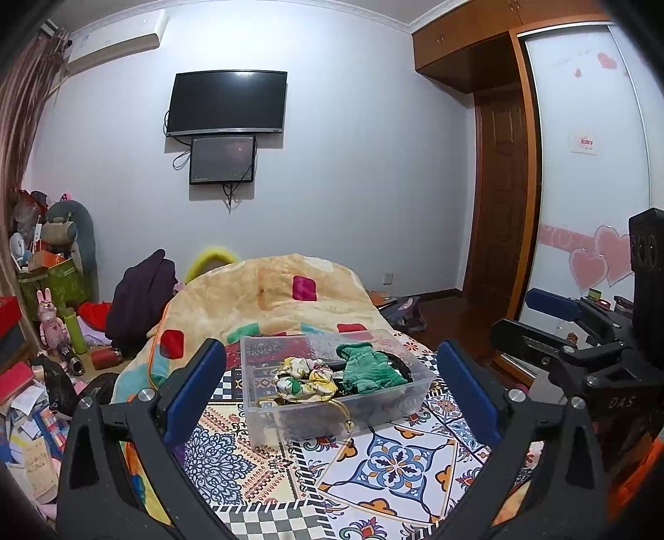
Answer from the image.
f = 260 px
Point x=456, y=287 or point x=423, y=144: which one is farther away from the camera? Point x=456, y=287
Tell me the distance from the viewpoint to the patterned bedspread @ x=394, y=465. 0.24 m
